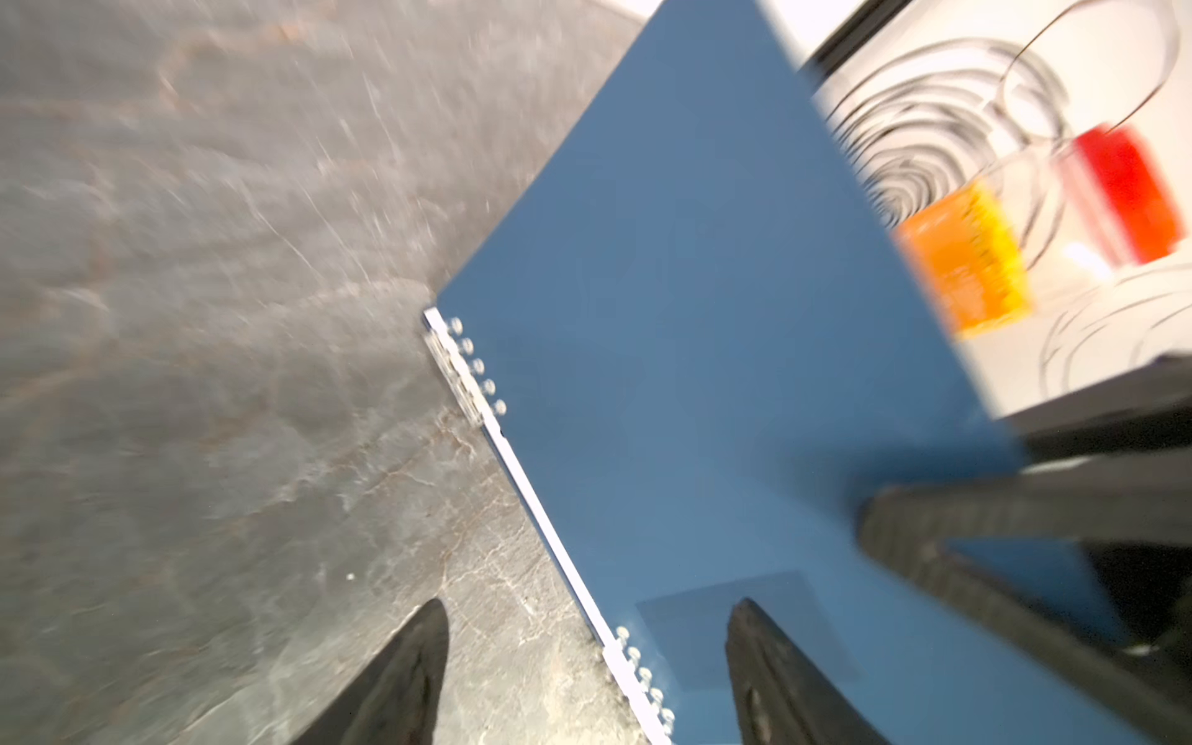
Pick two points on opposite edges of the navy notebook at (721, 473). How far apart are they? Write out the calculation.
True span: about 15.2 cm
Opposite edges: (558, 565), (949, 346)
Apparent span = sqrt((949 - 558)^2 + (565 - 346)^2) = 448 px
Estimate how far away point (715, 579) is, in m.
0.14
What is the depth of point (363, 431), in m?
0.16
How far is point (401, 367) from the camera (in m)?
0.17
